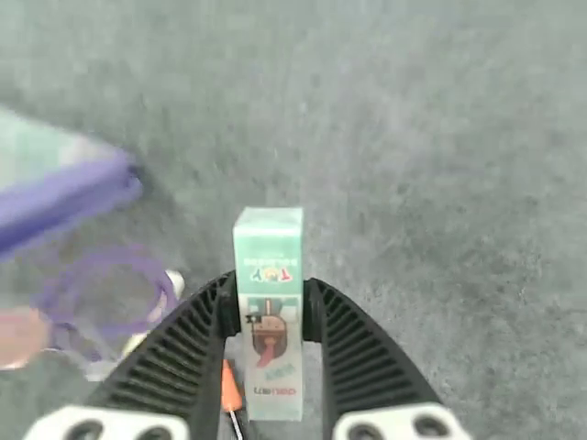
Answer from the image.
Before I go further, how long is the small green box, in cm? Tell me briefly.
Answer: At its longest, the small green box measures roughly 6.6cm.
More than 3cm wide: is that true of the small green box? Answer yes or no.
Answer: No
